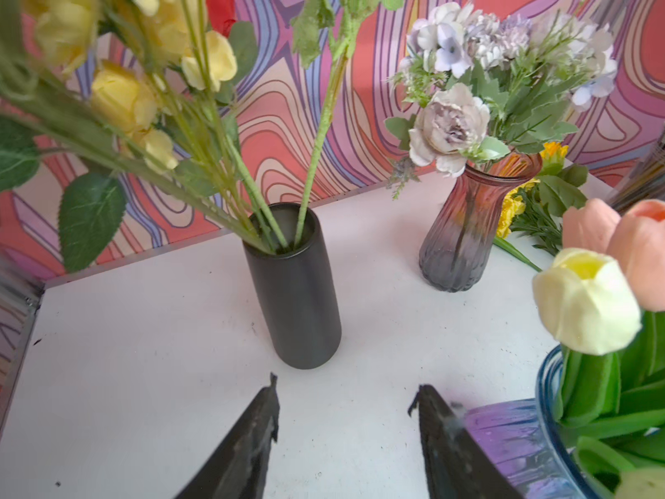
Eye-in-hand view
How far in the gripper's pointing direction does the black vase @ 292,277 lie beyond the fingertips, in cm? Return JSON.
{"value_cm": 14.6}

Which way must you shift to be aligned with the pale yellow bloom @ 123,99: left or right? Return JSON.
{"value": "left"}

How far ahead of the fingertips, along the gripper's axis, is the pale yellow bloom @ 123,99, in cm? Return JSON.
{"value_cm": 12.1}

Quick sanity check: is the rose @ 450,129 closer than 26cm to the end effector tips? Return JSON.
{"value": true}

